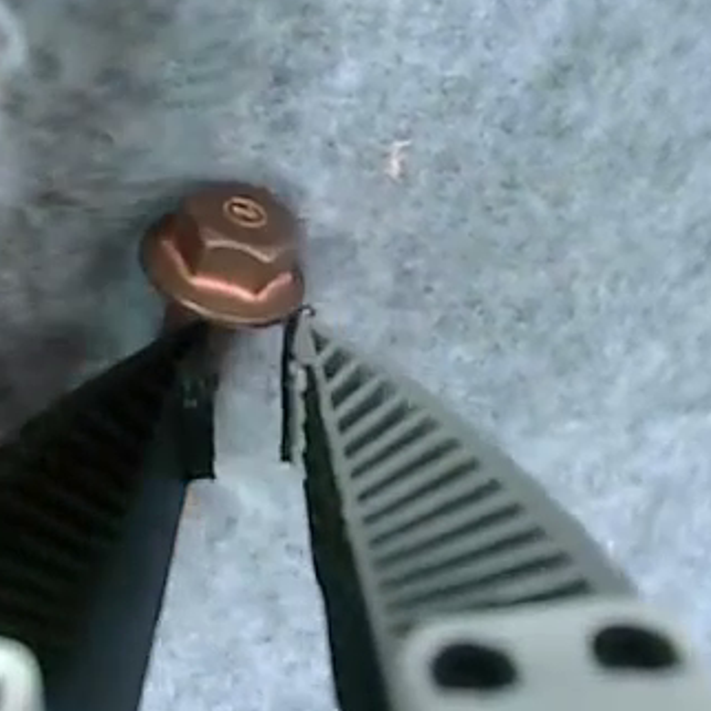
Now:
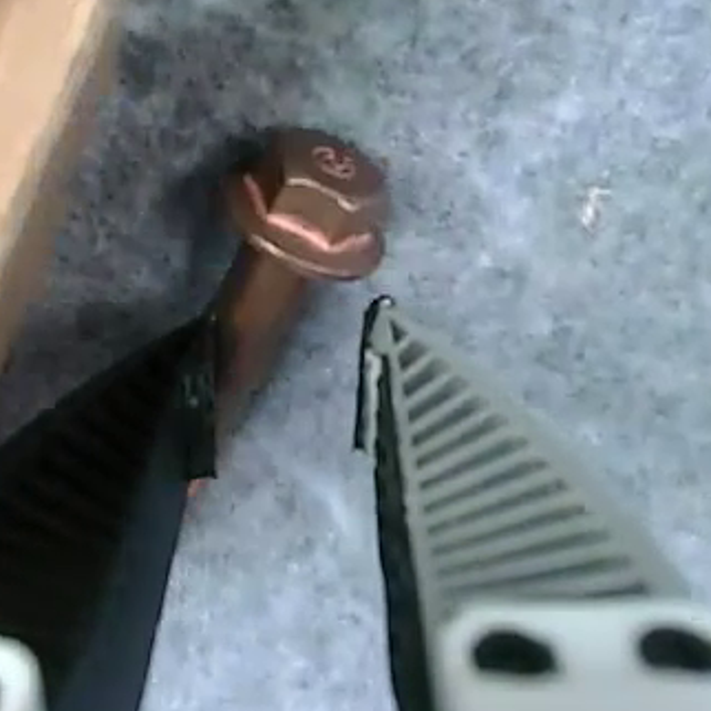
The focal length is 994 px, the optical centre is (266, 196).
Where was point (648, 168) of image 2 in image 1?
[442, 109]
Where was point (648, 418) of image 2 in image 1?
[511, 327]
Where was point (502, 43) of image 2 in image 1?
[264, 34]
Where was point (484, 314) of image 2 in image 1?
[328, 279]
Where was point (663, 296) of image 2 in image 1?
[491, 217]
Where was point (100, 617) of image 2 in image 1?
on the gripper
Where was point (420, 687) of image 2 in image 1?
on the gripper
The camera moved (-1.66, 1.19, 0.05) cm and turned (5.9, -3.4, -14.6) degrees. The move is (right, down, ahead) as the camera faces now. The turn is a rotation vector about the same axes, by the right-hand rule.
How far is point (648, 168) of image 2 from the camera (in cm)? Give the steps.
Match in image 1: (442, 109)
Lens distortion: small
With the camera's turn undone = (442, 109) rotated by (-5.9, 3.4, 14.6) degrees = (506, 265)
Shift in x = 506 − 648 = -142 px
Pixels from centre = 506 − 266 = 240 px
Depth = (focal length × move right − pixels from centre × move ahead) ÷ shift = (994 × (-1.66) − 240 × 0.05) ÷ (-142) = (-1650.04 − 12) ÷ (-142) = -1662.04 ÷ (-142) = 11.7 cm
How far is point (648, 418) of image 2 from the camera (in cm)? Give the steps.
Match in image 1: (511, 327)
Lens distortion: small
With the camera's turn undone = (511, 327) rotated by (-5.9, 3.4, 14.6) degrees = (524, 503)
Shift in x = 524 − 648 = -124 px
Pixels from centre = 524 − 266 = 258 px
Depth = (focal length × move right − pixels from centre × move ahead) ÷ shift = (994 × (-1.66) − 258 × 0.05) ÷ (-124) = (-1650.04 − 12.9) ÷ (-124) = -1662.94 ÷ (-124) = 13.4 cm
